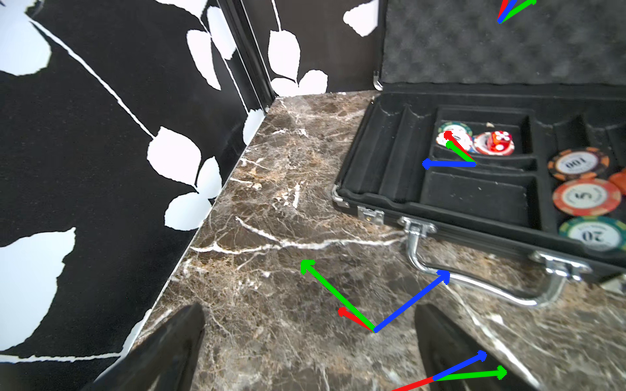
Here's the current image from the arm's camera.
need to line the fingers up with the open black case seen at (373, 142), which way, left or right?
It's right for the open black case seen at (373, 142).

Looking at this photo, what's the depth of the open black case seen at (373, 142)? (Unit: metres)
The open black case seen at (373, 142) sits about 0.317 meters away.

